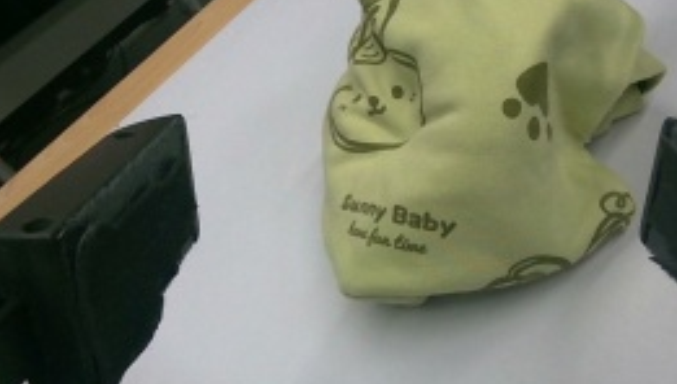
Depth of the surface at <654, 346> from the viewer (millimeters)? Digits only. 181
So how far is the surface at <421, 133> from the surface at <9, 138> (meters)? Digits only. 1.822
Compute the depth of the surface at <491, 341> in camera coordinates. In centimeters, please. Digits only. 20.6
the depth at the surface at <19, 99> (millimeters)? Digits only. 1654
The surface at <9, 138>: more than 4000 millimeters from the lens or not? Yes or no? No.
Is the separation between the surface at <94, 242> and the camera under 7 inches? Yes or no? Yes.
